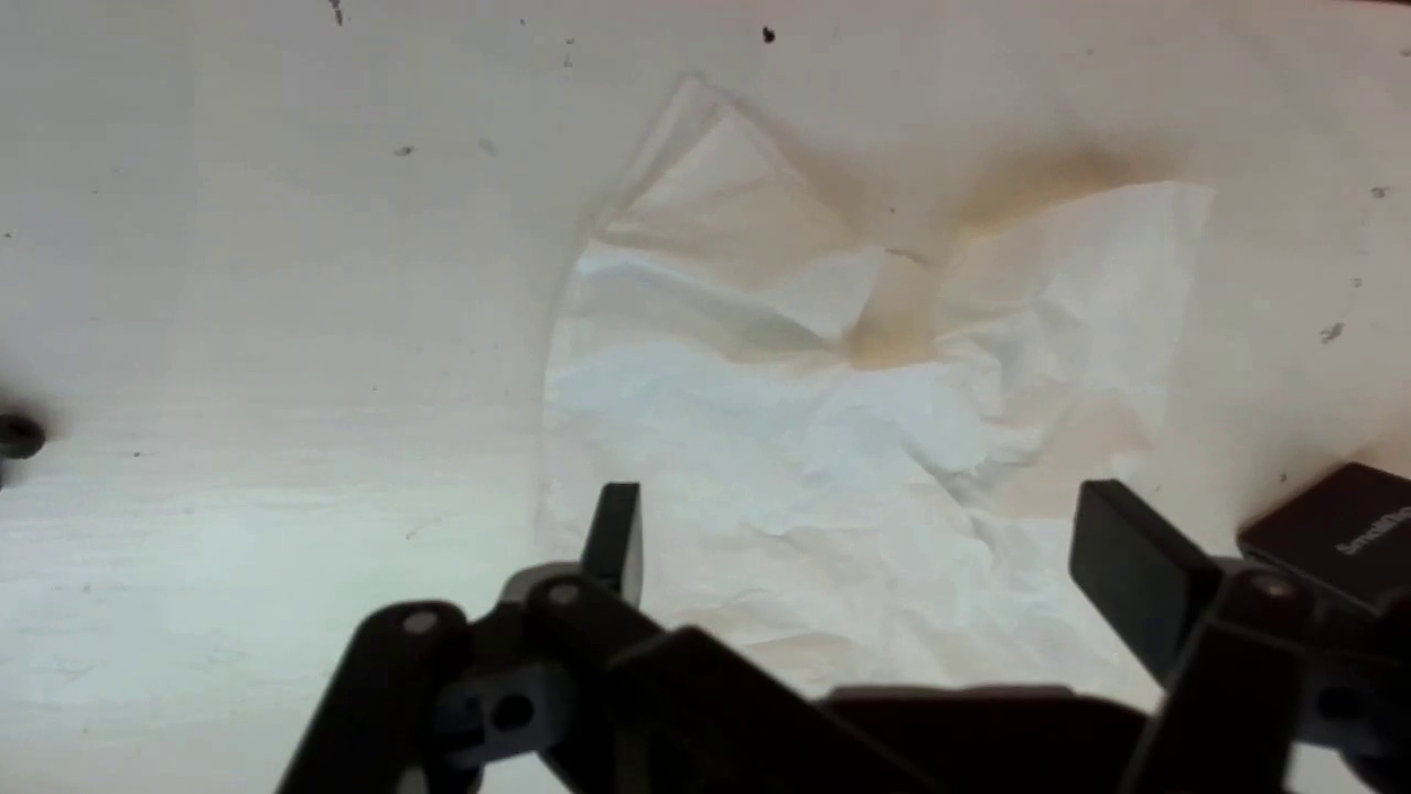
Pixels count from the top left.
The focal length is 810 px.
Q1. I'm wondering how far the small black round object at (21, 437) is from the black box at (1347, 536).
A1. 16.0 inches

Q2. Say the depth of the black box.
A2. 10.6 inches

